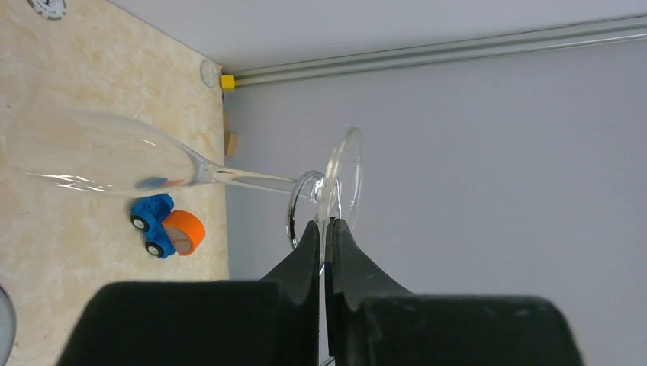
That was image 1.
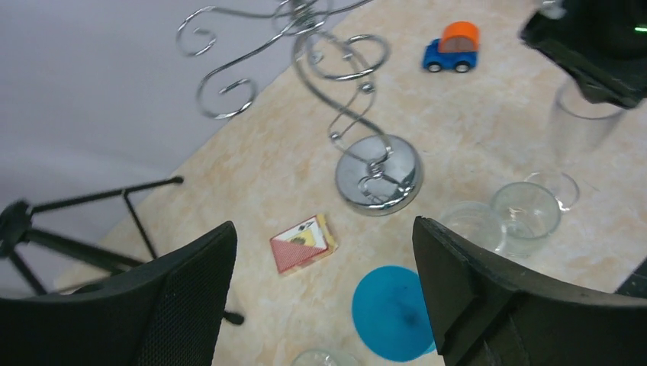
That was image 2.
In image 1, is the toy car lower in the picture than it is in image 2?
Yes.
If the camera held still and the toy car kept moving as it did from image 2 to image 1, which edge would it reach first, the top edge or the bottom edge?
The bottom edge.
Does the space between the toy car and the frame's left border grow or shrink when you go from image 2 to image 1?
Shrink.
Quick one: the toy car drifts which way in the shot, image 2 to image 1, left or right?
Left.
